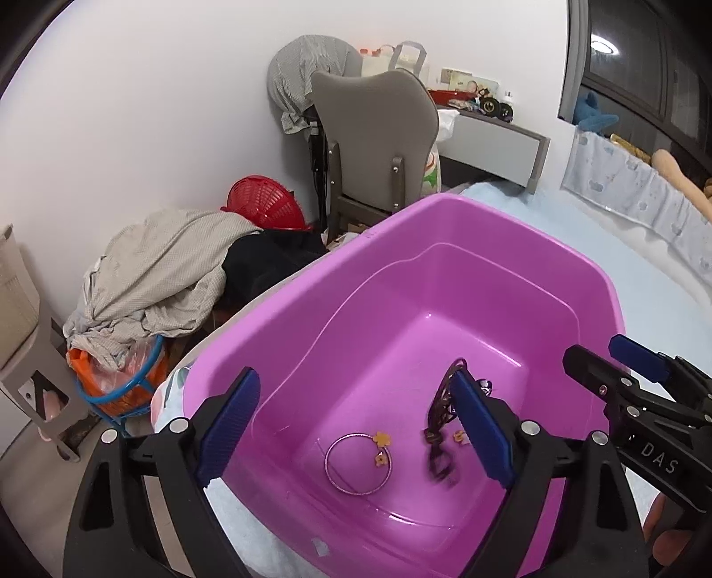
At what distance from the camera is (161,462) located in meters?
0.050

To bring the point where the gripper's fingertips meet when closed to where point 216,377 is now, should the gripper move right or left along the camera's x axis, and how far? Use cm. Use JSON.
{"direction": "left", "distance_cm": 7.2}

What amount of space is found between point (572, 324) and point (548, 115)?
1173 mm

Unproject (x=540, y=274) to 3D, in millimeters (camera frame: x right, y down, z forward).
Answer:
(229, -28, 283)

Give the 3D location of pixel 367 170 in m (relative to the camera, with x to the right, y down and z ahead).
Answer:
(0.038, -0.420, 0.830)

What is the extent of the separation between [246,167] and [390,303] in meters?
1.046

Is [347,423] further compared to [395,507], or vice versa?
[347,423]

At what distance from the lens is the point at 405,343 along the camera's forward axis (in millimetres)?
372

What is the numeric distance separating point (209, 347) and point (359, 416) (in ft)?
0.688

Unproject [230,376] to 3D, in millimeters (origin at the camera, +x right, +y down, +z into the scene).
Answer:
(-69, 44, 135)

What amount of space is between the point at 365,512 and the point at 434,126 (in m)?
0.783

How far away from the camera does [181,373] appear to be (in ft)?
0.978

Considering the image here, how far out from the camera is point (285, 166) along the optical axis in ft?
3.847

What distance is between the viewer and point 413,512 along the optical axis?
0.213 m

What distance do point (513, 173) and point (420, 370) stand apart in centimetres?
81.2

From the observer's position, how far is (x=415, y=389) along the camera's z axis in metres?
0.320

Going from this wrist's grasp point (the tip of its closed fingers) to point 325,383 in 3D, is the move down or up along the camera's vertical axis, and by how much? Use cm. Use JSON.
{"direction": "down", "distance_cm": 4.6}

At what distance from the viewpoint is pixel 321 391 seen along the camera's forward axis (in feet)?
0.816

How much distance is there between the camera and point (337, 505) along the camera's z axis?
21.5 centimetres

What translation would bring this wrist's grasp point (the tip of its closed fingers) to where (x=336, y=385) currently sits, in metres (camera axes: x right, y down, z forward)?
(-0.020, 0.057, 0.143)

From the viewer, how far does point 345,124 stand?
74.2cm

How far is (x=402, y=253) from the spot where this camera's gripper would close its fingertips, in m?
0.172

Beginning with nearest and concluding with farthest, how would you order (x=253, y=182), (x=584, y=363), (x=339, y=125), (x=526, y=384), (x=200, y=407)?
1. (x=200, y=407)
2. (x=584, y=363)
3. (x=526, y=384)
4. (x=339, y=125)
5. (x=253, y=182)

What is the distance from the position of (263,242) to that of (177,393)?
49.7 cm

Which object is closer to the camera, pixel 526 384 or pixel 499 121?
pixel 526 384

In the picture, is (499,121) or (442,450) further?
(499,121)

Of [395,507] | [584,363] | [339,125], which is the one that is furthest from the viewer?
[339,125]
